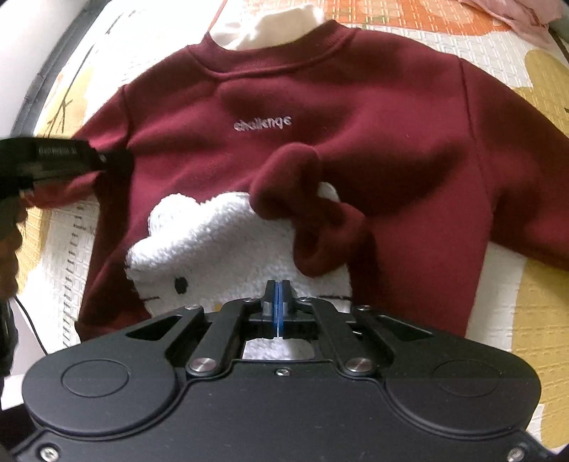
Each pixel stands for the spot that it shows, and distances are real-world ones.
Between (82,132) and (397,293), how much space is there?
1.185 ft

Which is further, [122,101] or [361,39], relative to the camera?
[122,101]

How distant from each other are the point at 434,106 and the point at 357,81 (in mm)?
57

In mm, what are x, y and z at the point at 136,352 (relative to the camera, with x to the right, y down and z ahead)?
(-37, 31, 55)

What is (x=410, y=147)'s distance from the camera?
0.131 meters

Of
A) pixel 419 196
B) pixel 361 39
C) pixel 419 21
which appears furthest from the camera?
pixel 419 21

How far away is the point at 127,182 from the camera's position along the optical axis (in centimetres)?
21.3

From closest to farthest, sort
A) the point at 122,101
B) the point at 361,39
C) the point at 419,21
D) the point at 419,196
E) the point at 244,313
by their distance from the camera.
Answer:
1. the point at 244,313
2. the point at 419,196
3. the point at 361,39
4. the point at 419,21
5. the point at 122,101

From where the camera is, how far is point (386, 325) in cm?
8.1

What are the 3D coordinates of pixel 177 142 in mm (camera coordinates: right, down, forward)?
(-88, -72, 201)

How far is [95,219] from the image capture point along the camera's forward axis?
0.801 ft

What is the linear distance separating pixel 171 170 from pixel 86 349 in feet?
0.579

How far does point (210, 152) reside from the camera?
19.8 cm

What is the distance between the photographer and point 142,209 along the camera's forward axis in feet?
0.651

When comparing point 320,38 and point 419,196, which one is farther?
point 320,38

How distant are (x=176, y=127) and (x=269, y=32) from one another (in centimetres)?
11.1

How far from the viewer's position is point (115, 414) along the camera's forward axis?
0.110ft

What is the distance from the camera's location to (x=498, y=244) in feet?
0.467

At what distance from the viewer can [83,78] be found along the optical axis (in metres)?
0.354

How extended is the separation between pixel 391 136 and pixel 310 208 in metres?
0.062

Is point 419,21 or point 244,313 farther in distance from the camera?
point 419,21

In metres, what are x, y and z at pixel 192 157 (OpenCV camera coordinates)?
(-0.073, -0.057, 0.201)

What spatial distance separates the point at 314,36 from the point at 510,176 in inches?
6.76
